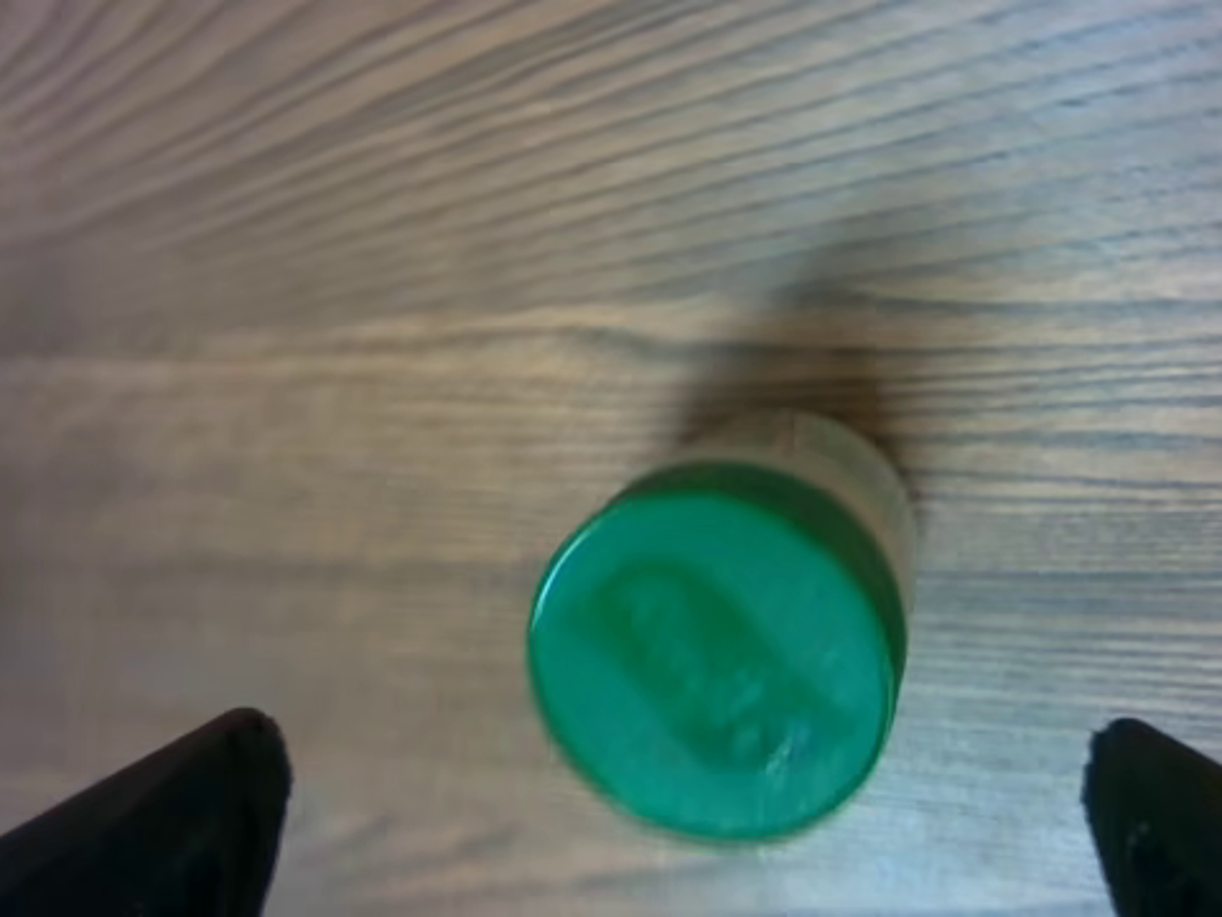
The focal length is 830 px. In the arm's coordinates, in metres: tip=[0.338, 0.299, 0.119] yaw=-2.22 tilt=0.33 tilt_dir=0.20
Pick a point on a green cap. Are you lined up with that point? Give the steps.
Green cap: pixel (716, 638)
Spot straight below the gripper: (769, 621)
Offset right in the picture ~ -0.009 m
Offset up in the picture ~ -0.004 m
Picture right, in the arm's axes = (cos(yaw), sin(yaw)) = (cos(-2.22), sin(-2.22)) = (-0.605, -0.797)
Picture up, in the arm's axes = (-sin(yaw), cos(yaw)) = (0.797, -0.605)
Move = offset right * picture right + offset up * picture up = -0.009 * (-0.605, -0.797) + (-0.004) * (0.797, -0.605) = (0.002, 0.010) m
Goal = tip + move = (0.338, 0.299) + (0.002, 0.010) = (0.340, 0.309) m
Length of the move = sqrt(0.002**2 + 0.010**2) = 0.010 m
Lined up (within 0.02 m)? 0.010 < 0.02, so yes
